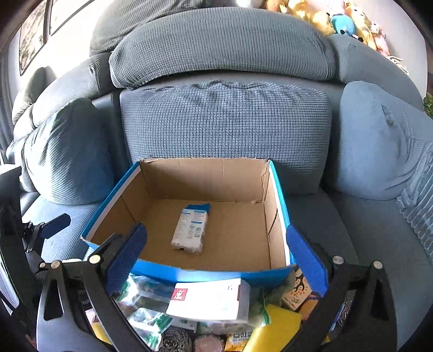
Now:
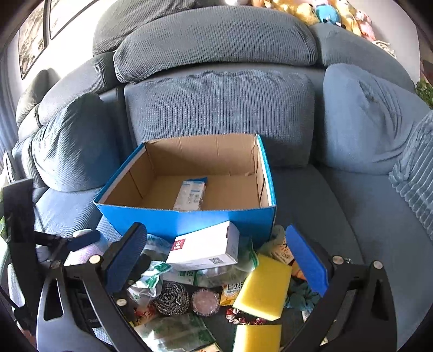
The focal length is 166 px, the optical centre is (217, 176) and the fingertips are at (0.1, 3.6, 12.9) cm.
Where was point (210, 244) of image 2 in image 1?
[218, 306]
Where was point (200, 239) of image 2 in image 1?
[206, 294]
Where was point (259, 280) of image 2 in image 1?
[270, 338]
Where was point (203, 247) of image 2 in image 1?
[209, 307]
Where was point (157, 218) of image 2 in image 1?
[153, 268]
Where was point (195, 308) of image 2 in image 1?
[197, 351]
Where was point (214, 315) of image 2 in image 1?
out of view
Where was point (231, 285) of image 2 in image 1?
[237, 334]
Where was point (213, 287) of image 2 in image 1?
[217, 334]
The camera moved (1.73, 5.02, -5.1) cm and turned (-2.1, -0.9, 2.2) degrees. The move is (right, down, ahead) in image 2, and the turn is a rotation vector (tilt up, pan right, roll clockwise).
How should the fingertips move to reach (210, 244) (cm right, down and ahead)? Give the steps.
In image 1: (218, 306)
Lens distortion: too large to triangulate
Estimated depth ~ 20.1 cm
Right of the camera ~ -0.9 cm
Down from the camera ~ 8.8 cm
Offset = (right, down, depth) - fingertips = (-0.9, 8.8, 20.1) - (0.1, 3.6, 12.9) = (-1.0, 5.2, 7.2) cm
Would closing now pinch that exact spot? no
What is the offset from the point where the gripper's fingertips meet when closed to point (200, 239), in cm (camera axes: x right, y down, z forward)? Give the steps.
In image 1: (206, 294)
Lens distortion: too large to triangulate
Estimated depth ~ 22.2 cm
Right of the camera ~ -2.4 cm
Down from the camera ~ 8.9 cm
Offset = (right, down, depth) - fingertips = (-2.4, 8.9, 22.2) - (0.1, 3.6, 12.9) = (-2.5, 5.3, 9.3) cm
Would closing now pinch that exact spot? no
